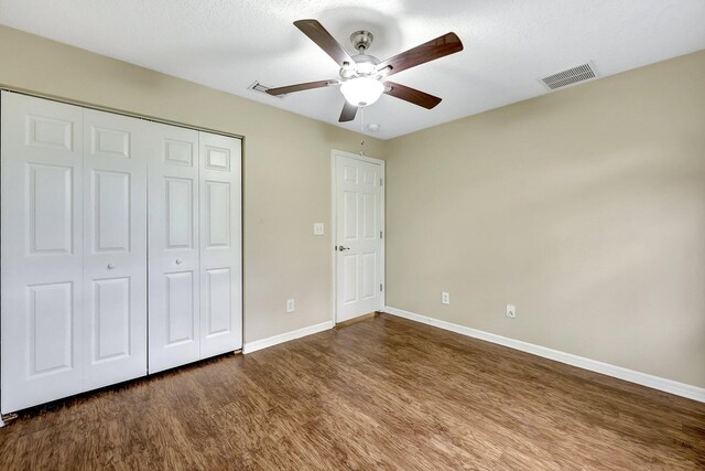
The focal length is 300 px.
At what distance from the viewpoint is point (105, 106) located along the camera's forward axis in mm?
2131

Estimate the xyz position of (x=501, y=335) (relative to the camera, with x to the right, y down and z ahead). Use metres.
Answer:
(1.52, 1.02, 3.03)

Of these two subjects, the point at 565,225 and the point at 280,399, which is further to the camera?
the point at 565,225

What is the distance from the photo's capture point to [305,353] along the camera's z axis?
2826 millimetres

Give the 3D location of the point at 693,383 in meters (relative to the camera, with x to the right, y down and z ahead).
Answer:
(2.38, 1.03, 2.08)

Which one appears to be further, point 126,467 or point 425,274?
point 425,274

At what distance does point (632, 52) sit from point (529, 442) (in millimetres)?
2623

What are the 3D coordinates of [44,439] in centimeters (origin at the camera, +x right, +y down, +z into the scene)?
(-174, 115, 168)

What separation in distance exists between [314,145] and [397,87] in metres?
1.60

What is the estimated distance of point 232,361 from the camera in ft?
8.75

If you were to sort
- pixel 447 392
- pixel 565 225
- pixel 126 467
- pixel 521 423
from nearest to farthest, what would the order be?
pixel 126 467
pixel 521 423
pixel 447 392
pixel 565 225

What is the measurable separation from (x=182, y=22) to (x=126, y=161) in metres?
1.09

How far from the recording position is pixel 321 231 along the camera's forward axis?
3406mm

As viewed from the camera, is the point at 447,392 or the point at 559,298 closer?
the point at 447,392

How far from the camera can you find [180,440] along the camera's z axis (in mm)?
1678

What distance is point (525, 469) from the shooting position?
1.48 metres

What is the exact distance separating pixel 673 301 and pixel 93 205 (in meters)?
4.22

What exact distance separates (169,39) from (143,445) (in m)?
2.45

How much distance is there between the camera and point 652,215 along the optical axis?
2221 millimetres

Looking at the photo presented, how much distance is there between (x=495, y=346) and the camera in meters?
2.98

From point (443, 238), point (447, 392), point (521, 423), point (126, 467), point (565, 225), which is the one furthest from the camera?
point (443, 238)

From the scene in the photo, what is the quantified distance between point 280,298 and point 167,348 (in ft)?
3.38

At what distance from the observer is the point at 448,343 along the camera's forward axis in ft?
10.1
